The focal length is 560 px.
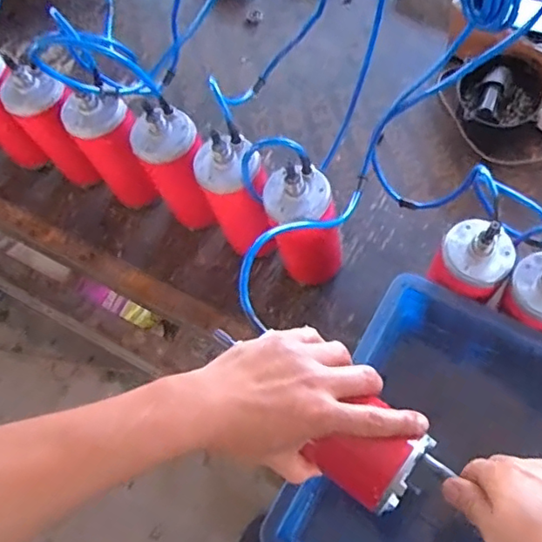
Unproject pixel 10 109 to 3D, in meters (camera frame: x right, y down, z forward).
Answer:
(-0.308, -0.195, 0.743)

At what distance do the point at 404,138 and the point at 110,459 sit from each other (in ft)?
2.02

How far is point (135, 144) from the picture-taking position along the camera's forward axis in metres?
0.67

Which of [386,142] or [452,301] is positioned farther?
[386,142]

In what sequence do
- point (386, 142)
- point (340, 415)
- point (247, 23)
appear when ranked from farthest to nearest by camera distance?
point (247, 23) → point (386, 142) → point (340, 415)

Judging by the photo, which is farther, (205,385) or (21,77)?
(21,77)

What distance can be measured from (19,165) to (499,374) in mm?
765

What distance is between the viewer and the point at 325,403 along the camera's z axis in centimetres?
42.3

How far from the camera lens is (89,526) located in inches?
55.37

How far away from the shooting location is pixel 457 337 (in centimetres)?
58.9

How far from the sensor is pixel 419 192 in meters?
0.77

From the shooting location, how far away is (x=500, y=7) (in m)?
0.43

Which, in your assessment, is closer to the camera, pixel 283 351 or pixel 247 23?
pixel 283 351

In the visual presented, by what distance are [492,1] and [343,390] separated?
1.102 ft

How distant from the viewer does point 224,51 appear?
0.97m

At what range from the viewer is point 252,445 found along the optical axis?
1.367 ft

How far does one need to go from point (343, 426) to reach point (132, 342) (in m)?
0.40

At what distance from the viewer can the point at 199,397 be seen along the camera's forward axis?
0.41m

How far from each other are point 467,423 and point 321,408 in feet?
0.83

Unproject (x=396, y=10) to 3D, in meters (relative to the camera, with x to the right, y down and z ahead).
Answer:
(0.214, -0.443, 0.933)

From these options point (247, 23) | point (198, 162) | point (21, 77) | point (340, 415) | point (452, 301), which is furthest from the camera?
point (247, 23)

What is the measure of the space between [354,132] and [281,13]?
0.26m

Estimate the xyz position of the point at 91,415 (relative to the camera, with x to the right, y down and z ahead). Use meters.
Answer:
(-0.116, 0.096, 0.397)
